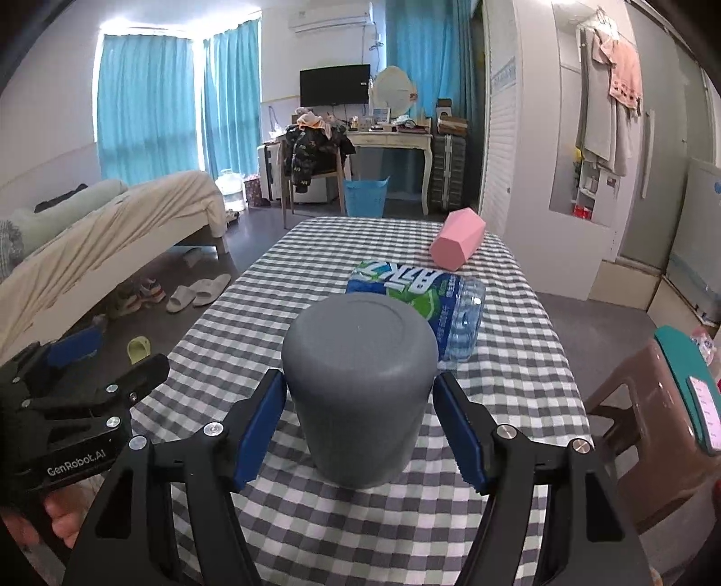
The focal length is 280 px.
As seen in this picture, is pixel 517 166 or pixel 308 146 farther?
pixel 308 146

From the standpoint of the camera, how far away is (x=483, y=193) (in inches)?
68.85

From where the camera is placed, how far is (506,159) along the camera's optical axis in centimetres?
112.1

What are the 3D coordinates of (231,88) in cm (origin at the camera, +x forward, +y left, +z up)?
(234.7, 155.7, 259.4)

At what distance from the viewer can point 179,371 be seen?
0.705 feet

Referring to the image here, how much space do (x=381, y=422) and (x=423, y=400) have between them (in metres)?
0.021

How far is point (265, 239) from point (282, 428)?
6.019 ft

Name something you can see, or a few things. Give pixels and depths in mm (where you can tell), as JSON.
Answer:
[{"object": "blue-labelled water bottle", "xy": [419, 307]}, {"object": "brown stool", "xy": [649, 428]}, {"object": "pink hexagonal box", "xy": [458, 241], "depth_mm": 331}, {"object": "grey cup", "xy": [361, 388], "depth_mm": 94}, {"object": "checked tablecloth", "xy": [316, 519], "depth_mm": 123}]

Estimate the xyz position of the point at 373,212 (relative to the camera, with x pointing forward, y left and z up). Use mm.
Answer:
(2007, -95, 673)

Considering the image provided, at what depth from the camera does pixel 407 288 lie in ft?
0.661

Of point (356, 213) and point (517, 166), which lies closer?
point (517, 166)

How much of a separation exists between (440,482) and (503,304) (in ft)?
0.718

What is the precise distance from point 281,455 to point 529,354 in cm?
22.7

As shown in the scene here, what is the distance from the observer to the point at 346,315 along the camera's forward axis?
120mm

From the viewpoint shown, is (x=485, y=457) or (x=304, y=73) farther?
(x=304, y=73)

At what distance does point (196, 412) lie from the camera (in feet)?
0.591

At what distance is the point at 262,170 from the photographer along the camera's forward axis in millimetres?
2427

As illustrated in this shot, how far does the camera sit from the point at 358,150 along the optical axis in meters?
2.373
